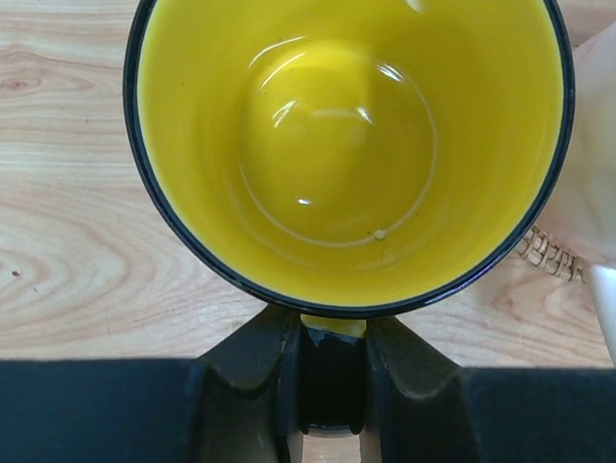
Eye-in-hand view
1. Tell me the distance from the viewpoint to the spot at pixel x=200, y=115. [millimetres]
The camera is 112mm from the spot at pixel x=200, y=115.
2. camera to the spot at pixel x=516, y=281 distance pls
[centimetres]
I'd say 19cm.
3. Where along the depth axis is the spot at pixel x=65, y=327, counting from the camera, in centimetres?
18cm, roughly.
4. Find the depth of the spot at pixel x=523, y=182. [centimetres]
It's about 9cm away.
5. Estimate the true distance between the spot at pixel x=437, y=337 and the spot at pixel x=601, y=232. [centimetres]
That's roughly 8cm.
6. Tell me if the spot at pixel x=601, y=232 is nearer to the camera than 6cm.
No
